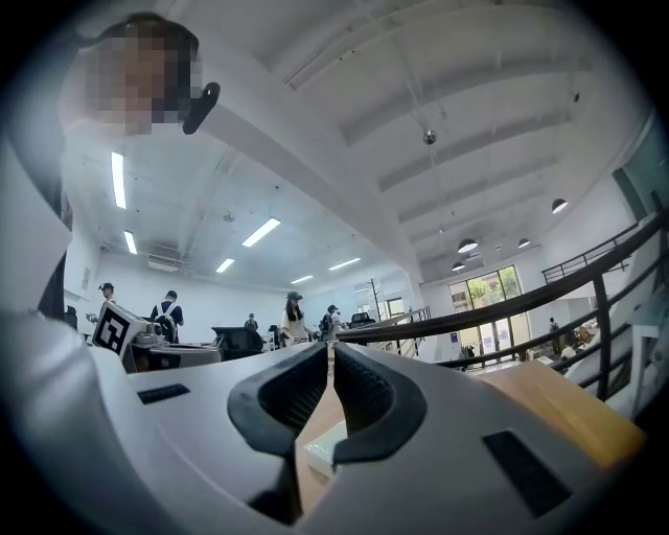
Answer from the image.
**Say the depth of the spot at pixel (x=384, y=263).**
20.2 ft

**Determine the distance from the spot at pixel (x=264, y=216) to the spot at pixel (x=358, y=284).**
13.7 ft

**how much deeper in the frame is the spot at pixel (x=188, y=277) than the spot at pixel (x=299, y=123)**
9.9 ft

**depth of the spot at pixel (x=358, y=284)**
20.3 ft

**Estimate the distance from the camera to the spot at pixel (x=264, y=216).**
12.4 ft

